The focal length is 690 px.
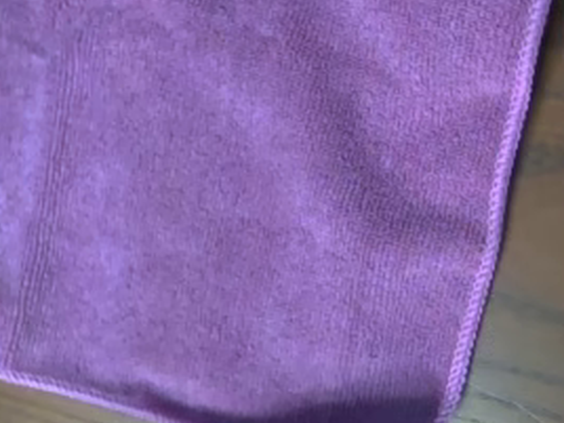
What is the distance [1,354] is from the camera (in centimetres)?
28.3

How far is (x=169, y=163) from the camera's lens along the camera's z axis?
0.819 feet

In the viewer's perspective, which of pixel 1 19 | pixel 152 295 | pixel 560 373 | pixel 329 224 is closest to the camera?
pixel 560 373

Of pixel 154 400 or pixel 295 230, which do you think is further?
pixel 154 400

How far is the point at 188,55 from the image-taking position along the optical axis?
0.245m

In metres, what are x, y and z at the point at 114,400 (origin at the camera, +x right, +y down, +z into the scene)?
(-0.062, 0.071, 0.259)

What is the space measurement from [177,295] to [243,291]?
26 mm

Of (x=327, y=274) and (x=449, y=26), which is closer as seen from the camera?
(x=449, y=26)

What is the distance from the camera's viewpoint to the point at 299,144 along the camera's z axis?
22.9cm

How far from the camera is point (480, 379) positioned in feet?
0.689

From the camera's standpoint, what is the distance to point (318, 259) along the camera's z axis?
0.229 m

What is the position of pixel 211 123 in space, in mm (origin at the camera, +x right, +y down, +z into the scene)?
(-23, -30, 243)

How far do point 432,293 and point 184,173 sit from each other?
0.318ft

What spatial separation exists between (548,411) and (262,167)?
12.3cm

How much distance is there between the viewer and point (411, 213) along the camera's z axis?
0.216 meters

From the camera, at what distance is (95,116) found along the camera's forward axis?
26.2cm

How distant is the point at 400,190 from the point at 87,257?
4.87 inches

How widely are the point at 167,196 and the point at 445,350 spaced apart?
111 mm

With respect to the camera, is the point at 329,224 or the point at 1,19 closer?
the point at 329,224

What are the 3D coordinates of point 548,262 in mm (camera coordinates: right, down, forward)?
(81, 15, 200)

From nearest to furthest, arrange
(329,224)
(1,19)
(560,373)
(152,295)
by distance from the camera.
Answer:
(560,373) < (329,224) < (152,295) < (1,19)

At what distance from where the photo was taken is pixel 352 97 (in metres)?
0.223

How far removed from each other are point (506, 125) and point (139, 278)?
5.52 inches
